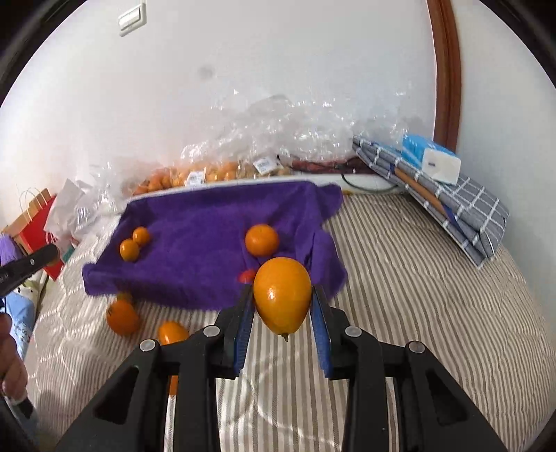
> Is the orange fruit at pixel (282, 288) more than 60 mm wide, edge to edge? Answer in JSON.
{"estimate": false}
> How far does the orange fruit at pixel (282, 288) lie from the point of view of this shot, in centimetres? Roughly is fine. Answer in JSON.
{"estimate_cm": 11}
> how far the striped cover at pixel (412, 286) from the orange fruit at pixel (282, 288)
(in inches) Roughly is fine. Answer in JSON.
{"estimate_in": 7}
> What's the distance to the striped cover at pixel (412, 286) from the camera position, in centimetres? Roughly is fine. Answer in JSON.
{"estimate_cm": 21}
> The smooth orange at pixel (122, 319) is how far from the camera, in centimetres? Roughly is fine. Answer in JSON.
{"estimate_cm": 17}
